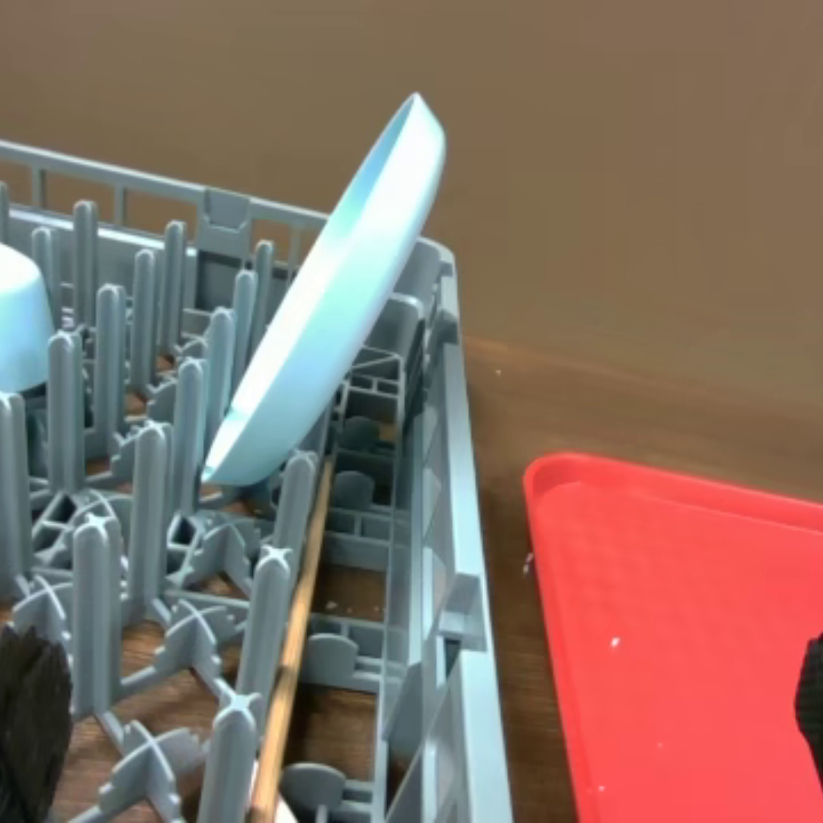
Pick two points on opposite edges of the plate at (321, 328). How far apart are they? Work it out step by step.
Real size ≈ 15.1 cm
Edges: (234, 483), (433, 120)
Apparent size = √((433 - 234)² + (483 - 120)²) = 414 px
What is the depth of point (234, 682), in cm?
27.0
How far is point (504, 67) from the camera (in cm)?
52.7
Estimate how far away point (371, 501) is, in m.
0.369
